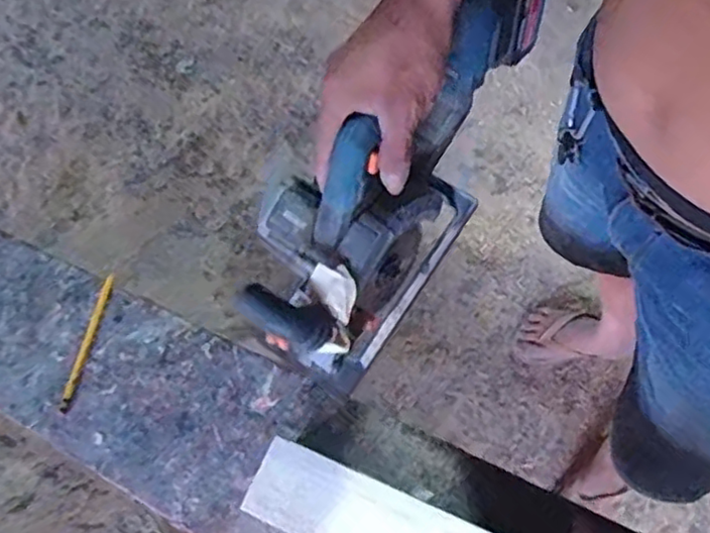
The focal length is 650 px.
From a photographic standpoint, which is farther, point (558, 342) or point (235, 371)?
point (558, 342)

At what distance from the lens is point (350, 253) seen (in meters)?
0.525

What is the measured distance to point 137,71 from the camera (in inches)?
69.32

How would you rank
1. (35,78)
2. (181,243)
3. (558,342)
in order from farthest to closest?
1. (35,78)
2. (181,243)
3. (558,342)

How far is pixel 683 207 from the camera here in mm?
414

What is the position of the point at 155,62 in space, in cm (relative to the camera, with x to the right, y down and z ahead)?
(-50.5, -52.6, 176.7)

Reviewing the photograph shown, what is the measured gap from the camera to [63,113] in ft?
5.742

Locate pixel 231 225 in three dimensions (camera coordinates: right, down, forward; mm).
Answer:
(-282, -95, 1575)

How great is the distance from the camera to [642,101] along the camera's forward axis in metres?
0.384

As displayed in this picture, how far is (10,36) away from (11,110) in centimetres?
21.3

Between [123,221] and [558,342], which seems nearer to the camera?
[558,342]

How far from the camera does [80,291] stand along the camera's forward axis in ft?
2.703

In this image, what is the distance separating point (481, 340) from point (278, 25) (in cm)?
98.2

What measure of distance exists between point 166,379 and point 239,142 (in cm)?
98.6

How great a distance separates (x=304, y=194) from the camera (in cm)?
59.0

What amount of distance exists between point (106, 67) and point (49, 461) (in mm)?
969

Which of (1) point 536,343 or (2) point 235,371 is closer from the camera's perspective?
(2) point 235,371

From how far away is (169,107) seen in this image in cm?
172.3

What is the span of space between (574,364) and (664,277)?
32.77 inches

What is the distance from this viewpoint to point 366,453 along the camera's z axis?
2.326 ft

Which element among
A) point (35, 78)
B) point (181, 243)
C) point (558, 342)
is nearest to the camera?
point (558, 342)

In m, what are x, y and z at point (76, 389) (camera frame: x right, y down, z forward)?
(-0.310, 0.138, 0.784)

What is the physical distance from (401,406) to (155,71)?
1.071 metres
